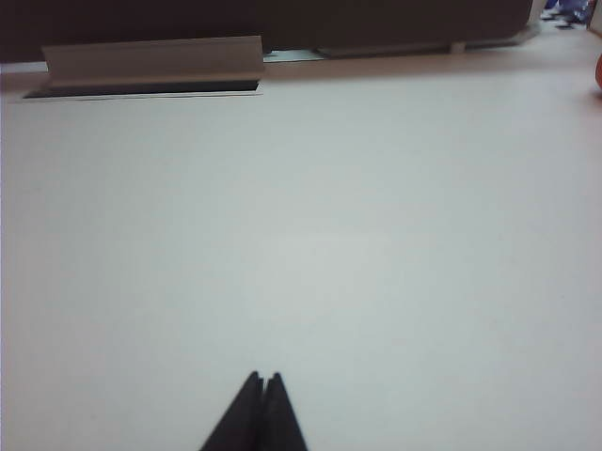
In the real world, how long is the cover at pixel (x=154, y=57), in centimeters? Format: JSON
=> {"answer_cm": 37.4}
